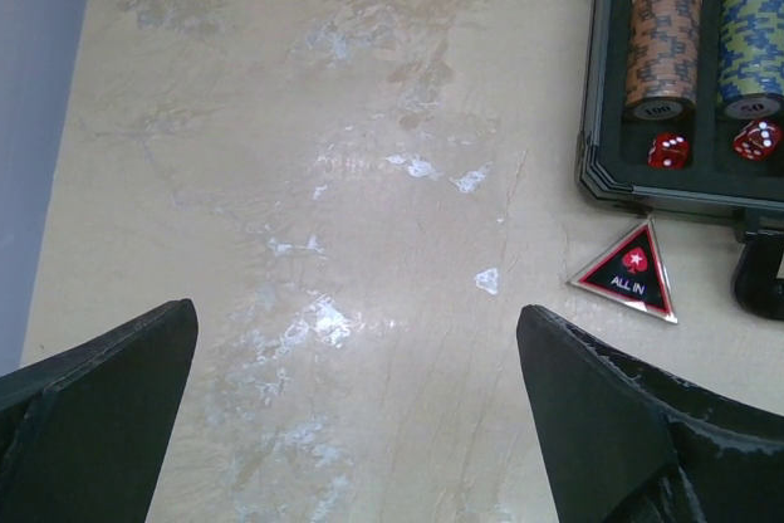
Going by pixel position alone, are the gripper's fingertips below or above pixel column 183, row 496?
Above.
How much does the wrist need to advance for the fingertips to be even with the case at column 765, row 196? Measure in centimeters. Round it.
~13 cm.
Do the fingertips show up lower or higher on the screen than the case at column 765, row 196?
Lower.
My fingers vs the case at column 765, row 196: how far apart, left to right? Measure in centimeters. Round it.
22 cm to the right.
